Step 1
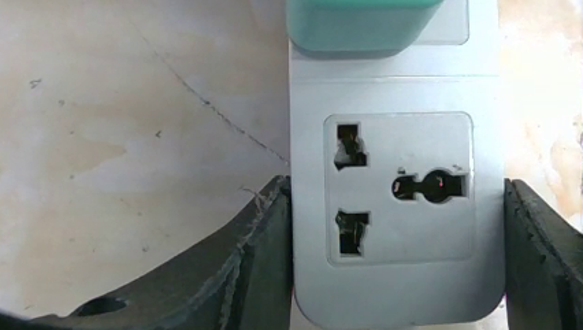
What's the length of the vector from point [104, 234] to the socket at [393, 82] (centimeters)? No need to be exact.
9

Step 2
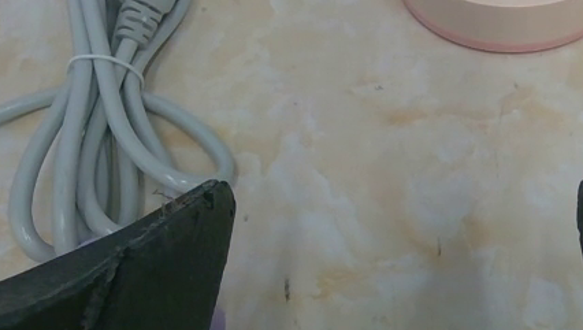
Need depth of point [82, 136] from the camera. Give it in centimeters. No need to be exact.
24

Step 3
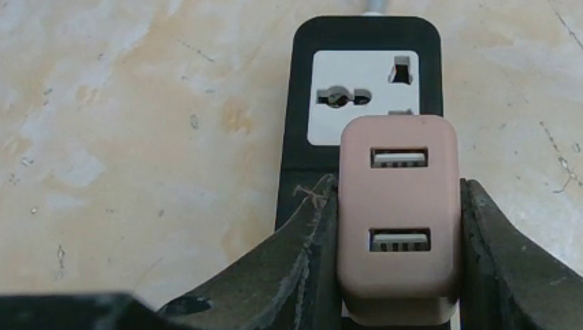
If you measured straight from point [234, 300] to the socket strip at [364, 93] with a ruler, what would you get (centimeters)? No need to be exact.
11

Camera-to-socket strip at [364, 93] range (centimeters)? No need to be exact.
18

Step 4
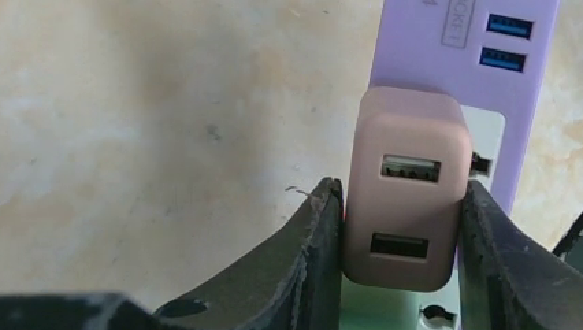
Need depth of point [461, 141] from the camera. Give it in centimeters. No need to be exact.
12

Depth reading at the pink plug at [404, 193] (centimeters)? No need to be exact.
13

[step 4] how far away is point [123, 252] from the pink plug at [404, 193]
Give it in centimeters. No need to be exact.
14

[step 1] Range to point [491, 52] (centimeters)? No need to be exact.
13

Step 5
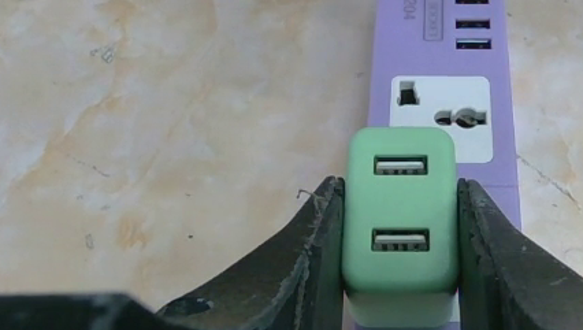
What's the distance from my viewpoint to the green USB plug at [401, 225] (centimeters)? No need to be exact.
13

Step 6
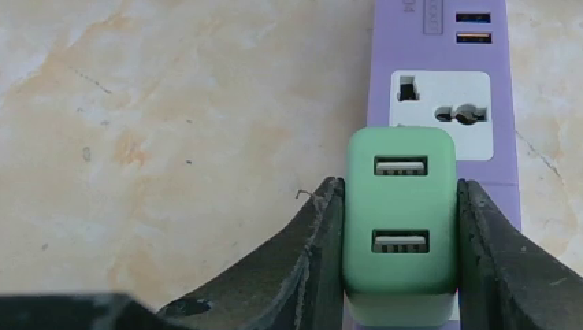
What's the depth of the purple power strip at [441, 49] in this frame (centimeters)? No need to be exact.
20

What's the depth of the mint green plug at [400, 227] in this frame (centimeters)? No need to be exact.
13

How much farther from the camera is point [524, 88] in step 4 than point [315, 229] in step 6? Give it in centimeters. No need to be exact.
5

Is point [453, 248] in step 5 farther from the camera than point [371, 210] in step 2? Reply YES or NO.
NO

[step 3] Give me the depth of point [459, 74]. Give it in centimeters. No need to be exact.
21

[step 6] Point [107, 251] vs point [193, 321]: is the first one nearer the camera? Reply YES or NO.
NO

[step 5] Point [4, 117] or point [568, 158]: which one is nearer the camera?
point [568, 158]

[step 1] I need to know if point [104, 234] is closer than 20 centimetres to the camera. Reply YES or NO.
YES

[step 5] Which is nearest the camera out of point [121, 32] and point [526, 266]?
point [526, 266]

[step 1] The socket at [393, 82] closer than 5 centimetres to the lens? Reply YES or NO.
NO

